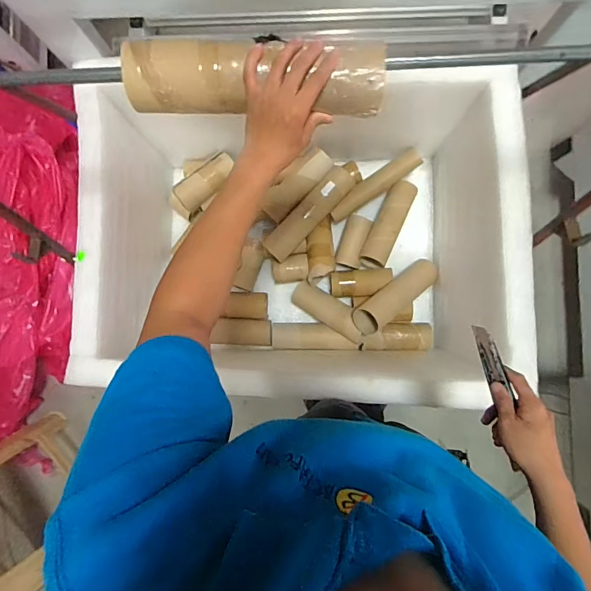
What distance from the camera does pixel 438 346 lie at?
1.19 meters

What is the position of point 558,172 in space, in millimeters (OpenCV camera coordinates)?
(892, -416, 1340)

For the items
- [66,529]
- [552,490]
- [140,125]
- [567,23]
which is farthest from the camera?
[140,125]

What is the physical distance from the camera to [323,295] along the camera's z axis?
3.864 feet

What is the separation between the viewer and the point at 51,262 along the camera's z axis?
3.981ft

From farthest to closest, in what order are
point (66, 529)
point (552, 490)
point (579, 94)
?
1. point (579, 94)
2. point (552, 490)
3. point (66, 529)

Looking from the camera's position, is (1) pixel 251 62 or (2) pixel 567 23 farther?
(2) pixel 567 23

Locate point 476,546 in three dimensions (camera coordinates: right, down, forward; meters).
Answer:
(0.116, 0.160, 0.252)

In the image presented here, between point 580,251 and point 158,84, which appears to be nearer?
point 158,84

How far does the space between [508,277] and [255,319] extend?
2.241ft

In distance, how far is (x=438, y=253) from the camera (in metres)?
1.20

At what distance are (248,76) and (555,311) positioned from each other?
1.33 meters

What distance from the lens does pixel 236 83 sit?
45.6 cm

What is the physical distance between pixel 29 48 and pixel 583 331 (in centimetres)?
190.2

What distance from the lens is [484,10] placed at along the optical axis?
1145 millimetres

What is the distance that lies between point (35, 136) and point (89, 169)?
1.283 ft

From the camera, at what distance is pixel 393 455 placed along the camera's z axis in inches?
12.99

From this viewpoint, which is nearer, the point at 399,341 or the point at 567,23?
the point at 567,23

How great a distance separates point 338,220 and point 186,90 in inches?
32.18

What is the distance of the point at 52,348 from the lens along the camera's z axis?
4.066ft

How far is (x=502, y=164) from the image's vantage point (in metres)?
0.80

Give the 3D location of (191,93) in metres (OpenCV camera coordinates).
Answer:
(-0.120, -0.234, 0.458)

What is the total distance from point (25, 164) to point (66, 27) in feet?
1.40
